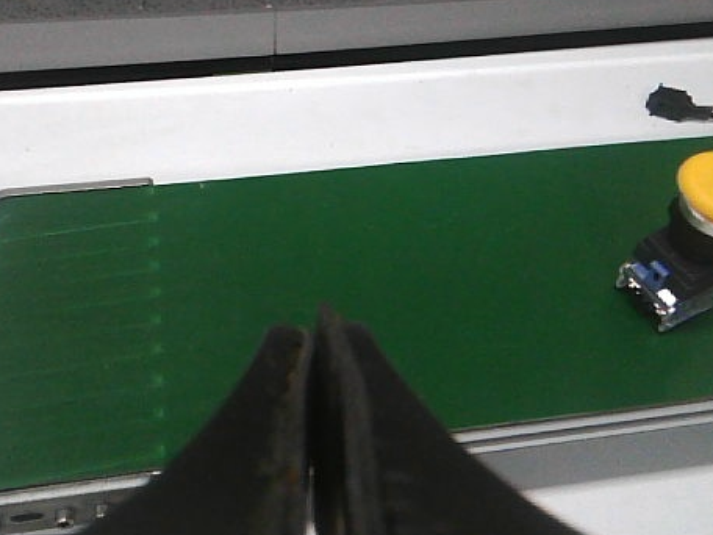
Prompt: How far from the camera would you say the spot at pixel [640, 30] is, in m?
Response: I'd say 0.595 metres.

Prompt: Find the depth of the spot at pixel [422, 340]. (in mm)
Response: Looks like 337 millimetres.

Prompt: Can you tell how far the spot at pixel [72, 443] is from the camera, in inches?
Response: Looks like 11.7 inches.

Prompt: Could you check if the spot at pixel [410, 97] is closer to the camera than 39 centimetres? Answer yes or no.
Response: no

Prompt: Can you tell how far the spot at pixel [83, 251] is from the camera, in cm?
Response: That's 35.1 centimetres.

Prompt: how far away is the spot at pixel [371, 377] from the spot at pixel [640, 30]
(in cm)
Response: Roughly 57.6 centimetres.

